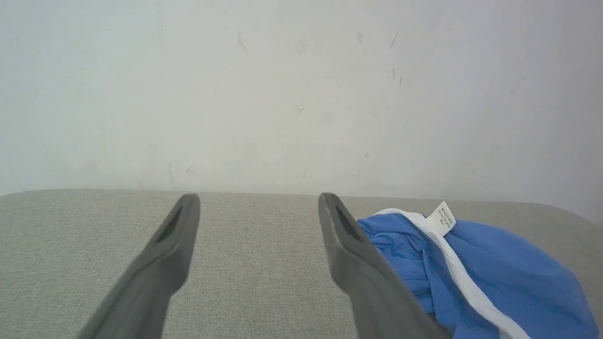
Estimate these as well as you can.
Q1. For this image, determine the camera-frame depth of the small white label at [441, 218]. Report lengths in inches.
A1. 11.9

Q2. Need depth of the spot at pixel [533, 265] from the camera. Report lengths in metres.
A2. 0.239

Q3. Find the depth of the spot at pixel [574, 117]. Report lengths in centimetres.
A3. 70.9

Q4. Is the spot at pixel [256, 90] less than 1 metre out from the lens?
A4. yes

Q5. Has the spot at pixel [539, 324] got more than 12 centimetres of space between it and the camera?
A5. yes

